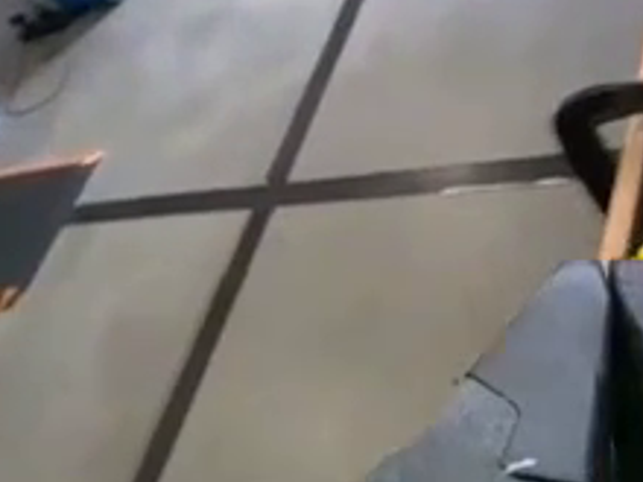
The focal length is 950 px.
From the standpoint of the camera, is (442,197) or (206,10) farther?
(206,10)

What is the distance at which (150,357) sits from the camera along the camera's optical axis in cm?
219.8

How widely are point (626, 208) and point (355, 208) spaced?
1497 millimetres

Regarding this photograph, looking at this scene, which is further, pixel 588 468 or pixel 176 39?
pixel 176 39

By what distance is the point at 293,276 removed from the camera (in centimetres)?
209.2

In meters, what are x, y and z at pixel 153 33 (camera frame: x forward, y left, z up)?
(3.118, 0.521, 0.664)

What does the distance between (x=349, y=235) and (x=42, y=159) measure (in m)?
1.315

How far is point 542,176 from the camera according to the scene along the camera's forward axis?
72.36 inches

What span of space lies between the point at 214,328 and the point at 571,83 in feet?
3.030

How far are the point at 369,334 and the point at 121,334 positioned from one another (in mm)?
695

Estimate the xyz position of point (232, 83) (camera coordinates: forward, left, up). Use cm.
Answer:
(268.1, 23.6, 43.8)

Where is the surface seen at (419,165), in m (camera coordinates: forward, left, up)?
(2.060, -0.215, 0.165)

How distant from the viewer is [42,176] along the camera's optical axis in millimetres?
2953

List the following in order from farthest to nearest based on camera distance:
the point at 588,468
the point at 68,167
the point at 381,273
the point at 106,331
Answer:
the point at 68,167 → the point at 106,331 → the point at 381,273 → the point at 588,468

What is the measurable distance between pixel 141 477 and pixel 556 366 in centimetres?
201.4

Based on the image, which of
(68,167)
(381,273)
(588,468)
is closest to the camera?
(588,468)

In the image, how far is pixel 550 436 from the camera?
6.4 cm

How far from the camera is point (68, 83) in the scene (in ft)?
10.601

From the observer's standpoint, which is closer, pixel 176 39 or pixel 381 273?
pixel 381 273

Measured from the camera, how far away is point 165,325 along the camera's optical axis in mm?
2239

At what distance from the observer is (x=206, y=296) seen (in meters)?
2.213

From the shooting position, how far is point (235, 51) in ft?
9.124

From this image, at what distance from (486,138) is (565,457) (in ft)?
6.457
